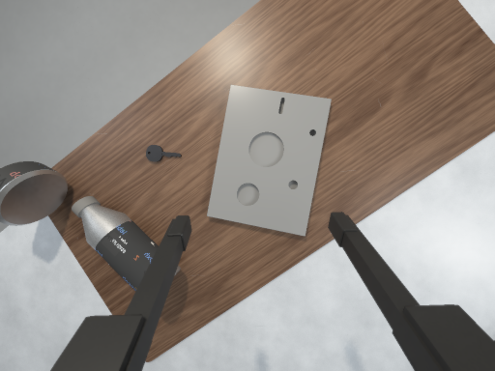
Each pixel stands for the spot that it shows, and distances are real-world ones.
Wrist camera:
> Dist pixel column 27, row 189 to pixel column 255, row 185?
29.4 cm
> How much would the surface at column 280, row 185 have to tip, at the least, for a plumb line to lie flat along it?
90°
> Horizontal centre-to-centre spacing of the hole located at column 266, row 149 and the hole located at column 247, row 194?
6.7 cm
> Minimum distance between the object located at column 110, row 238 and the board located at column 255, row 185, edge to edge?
7.7 cm
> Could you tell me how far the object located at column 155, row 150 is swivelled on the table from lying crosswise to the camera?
6°
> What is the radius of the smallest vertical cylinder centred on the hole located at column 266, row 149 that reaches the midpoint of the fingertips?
7.2 cm
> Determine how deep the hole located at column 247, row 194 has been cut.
0.5 cm
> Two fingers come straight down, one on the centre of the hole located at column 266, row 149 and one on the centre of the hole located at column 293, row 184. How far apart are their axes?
6.1 cm
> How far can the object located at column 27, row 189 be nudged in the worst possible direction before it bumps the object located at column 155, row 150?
12.2 cm
